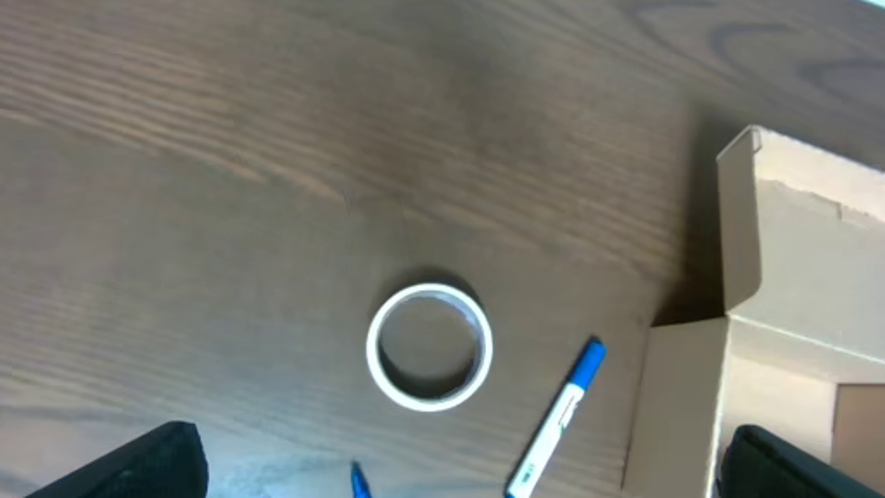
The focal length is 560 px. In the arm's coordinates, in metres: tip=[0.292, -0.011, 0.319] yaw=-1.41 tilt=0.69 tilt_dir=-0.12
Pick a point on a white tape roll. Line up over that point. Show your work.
White tape roll: at (422, 291)
Going straight down, the gripper lands at: (354, 391)
Error right in the image ≈ 0.045 m
Error up in the image ≈ 0.073 m
Image right, in the arm's axes = (cos(yaw), sin(yaw)) = (cos(-1.41), sin(-1.41)) = (0.160, -0.987)
Image up, in the arm's axes = (-sin(yaw), cos(yaw)) = (0.987, 0.160)
Move = error right × image right + error up × image up = 0.045 × (0.160, -0.987) + 0.073 × (0.987, 0.160) = (0.079, -0.033) m
New position = tip + move = (0.292, -0.011) + (0.079, -0.033) = (0.371, -0.044) m
Distance to move = √(0.079² + (-0.033)²) = 0.086 m
Already lined up (within 0.02 m)? 0.086 ≥ 0.02, so no
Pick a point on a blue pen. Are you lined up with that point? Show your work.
Blue pen: at (529, 471)
Going straight down, the gripper lands at: (354, 391)
Error right in the image ≈ 0.129 m
Error up in the image ≈ -0.057 m
Image right, in the arm's axes = (cos(yaw), sin(yaw)) = (cos(-1.41), sin(-1.41)) = (0.160, -0.987)
Image up, in the arm's axes = (-sin(yaw), cos(yaw)) = (0.987, 0.160)
Move = error right × image right + error up × image up = 0.129 × (0.160, -0.987) + (-0.057) × (0.987, 0.160) = (-0.036, -0.136) m
New position = tip + move = (0.292, -0.011) + (-0.036, -0.136) = (0.256, -0.147) m
Distance to move = √((-0.036)² + (-0.136)²) = 0.141 m
Lined up (within 0.02 m)? 0.141 ≥ 0.02, so no
